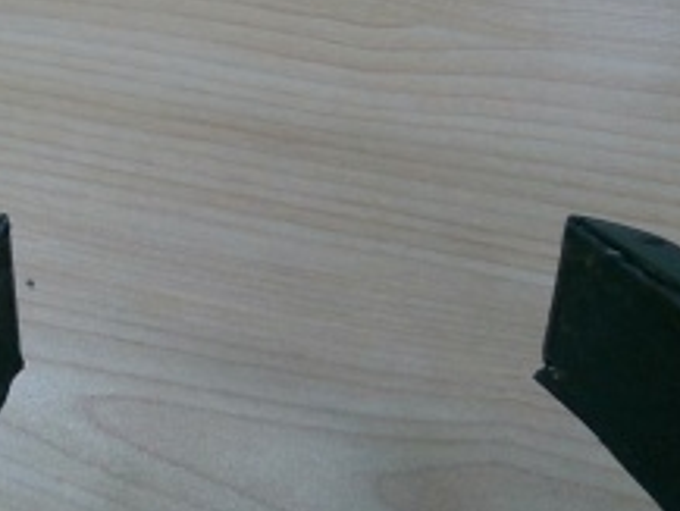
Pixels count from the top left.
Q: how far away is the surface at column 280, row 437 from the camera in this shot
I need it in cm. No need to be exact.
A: 14
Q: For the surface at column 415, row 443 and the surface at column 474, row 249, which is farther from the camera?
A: surface at column 474, row 249
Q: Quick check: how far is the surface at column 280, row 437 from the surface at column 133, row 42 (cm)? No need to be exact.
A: 12
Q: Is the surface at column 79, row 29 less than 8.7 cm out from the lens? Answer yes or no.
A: No
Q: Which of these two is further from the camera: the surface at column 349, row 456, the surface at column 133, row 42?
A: surface at column 133, row 42
